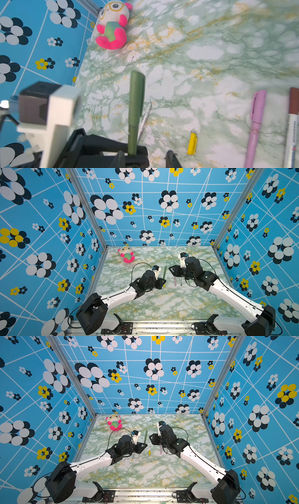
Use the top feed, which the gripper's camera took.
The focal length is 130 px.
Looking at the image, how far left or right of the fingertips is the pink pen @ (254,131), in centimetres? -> right 19.1 cm
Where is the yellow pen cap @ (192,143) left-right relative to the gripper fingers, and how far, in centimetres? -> right 10.1 cm
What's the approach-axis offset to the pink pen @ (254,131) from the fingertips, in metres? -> about 0.103 m
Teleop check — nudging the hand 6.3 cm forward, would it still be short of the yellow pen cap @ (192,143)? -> yes
